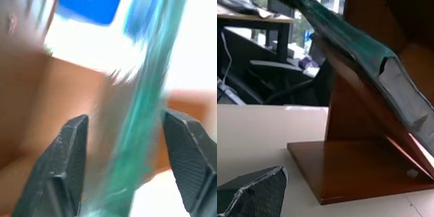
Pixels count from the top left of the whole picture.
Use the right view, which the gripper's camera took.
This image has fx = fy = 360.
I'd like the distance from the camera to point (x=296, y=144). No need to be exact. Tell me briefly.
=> About 22 inches from the camera.
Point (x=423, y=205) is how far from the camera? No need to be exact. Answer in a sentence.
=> It's roughly 18 inches from the lens.
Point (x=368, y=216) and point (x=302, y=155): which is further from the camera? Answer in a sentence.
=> I think point (x=302, y=155).
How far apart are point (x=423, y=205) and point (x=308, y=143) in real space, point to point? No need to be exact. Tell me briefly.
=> approx 8 inches
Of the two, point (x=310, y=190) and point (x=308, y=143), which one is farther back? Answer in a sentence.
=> Point (x=308, y=143), it's more distant.
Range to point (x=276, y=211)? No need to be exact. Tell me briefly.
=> Close to 4 inches.
